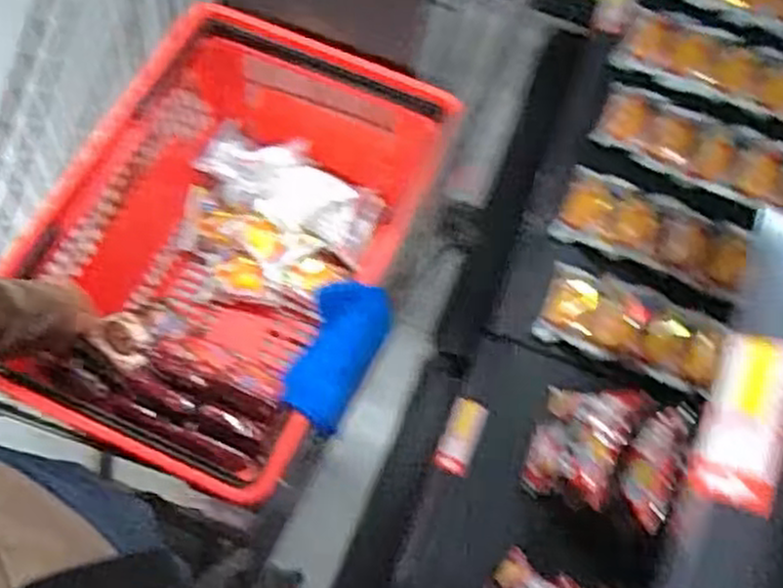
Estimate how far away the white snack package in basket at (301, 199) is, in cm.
97.8
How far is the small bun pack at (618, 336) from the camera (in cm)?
101.5
